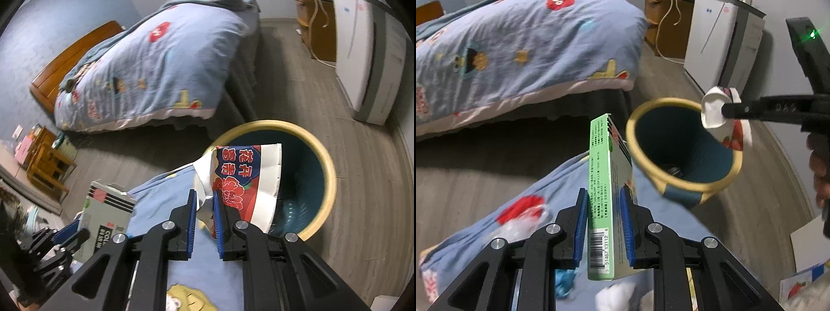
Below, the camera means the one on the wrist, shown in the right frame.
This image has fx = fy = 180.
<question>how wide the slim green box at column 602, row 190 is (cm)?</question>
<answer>2.8 cm.</answer>
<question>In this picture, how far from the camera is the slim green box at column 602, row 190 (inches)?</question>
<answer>4.6 in.</answer>
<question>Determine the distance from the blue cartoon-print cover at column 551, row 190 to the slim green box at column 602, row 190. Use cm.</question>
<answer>20.6 cm.</answer>
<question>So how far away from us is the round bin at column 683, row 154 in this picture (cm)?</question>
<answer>51.6 cm.</answer>
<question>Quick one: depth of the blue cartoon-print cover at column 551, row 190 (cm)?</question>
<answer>29.8 cm.</answer>
